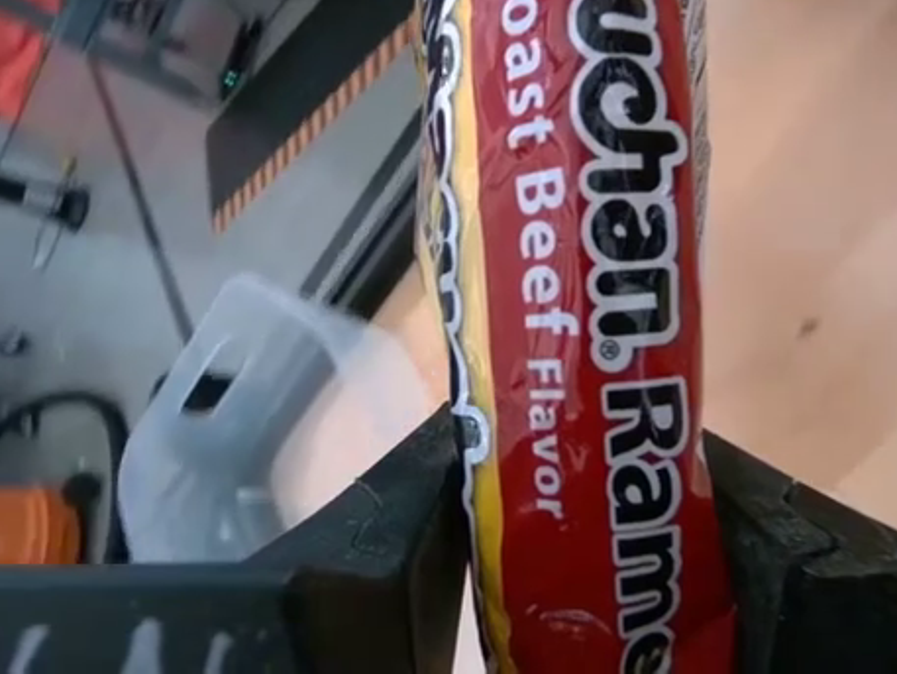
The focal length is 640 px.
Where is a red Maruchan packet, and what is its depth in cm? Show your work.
Position in the image: (558, 240)
Opposite edges: (443, 328), (700, 310)
Apparent size = √((700 - 443)² + (328 - 310)²) = 258 px
Actual size ≈ 2.8 cm
Depth = focal length × actual size / apparent size = 640 × 2.8 / 258 = 6.9 cm
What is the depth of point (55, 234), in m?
3.202
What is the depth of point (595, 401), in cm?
6.5
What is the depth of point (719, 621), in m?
0.070
